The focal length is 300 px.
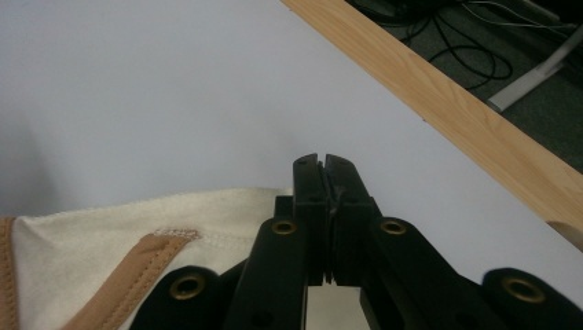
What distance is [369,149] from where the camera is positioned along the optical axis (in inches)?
9.87

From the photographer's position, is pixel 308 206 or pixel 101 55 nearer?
pixel 308 206

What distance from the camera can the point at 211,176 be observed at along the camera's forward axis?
0.734 feet

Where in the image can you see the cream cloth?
[138, 227]

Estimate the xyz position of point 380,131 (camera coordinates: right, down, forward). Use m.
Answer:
(0.078, -0.029, 0.262)

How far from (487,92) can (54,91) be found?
4.894 feet

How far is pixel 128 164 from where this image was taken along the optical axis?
22.3cm

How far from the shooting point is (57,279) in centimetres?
15.6

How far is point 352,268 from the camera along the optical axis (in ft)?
0.255

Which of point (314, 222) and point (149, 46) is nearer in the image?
point (314, 222)

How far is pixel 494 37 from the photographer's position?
4.877 ft

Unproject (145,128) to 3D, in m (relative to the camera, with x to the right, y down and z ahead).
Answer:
(-0.118, -0.029, 0.241)

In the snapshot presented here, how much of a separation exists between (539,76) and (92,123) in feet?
5.523

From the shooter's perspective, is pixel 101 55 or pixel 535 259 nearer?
pixel 535 259

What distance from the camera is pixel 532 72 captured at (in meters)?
1.320

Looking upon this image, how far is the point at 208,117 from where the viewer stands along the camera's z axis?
25.3 cm

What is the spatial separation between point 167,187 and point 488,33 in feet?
5.966

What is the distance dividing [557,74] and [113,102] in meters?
1.810
